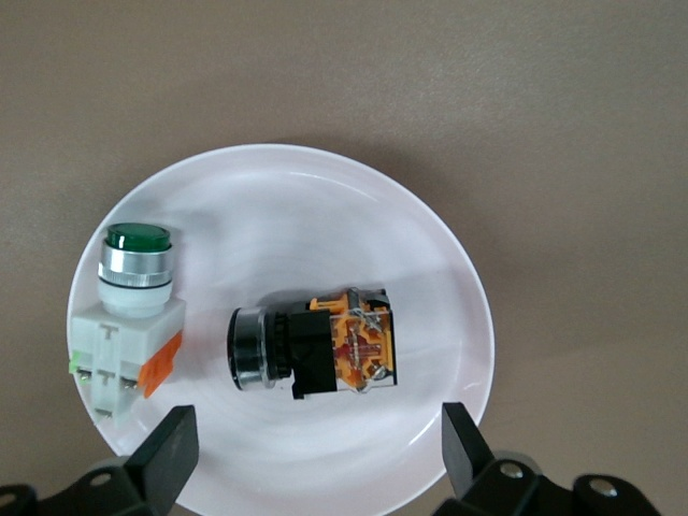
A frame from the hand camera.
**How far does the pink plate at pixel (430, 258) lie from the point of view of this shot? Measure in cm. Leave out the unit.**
17.9

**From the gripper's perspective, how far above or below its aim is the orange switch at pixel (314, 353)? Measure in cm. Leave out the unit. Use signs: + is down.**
-2.2

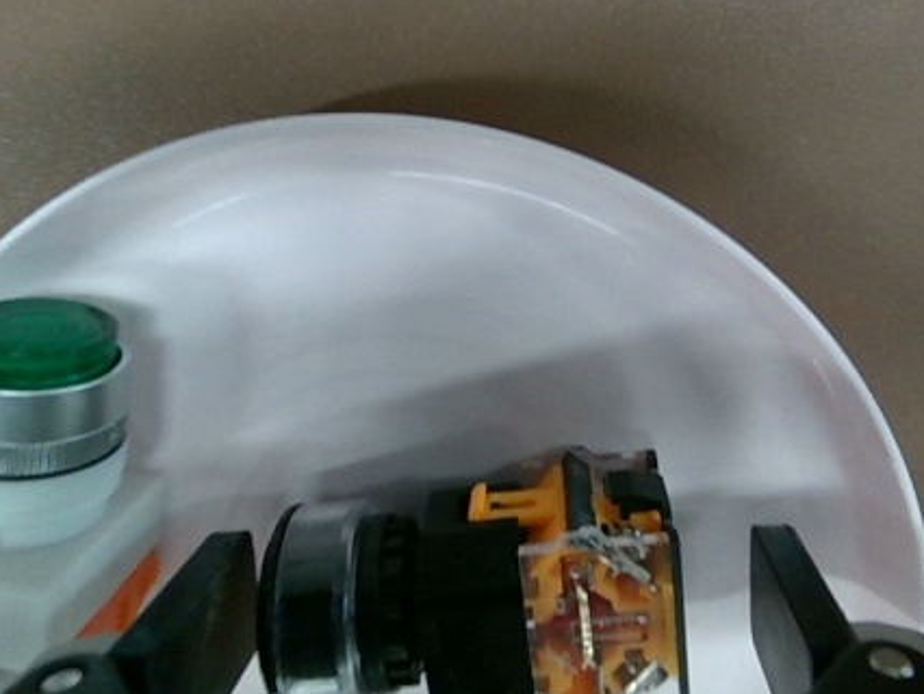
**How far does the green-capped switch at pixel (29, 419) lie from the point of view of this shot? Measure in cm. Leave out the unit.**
12.5

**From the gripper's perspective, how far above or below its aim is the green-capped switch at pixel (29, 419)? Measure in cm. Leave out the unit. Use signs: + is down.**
-3.7

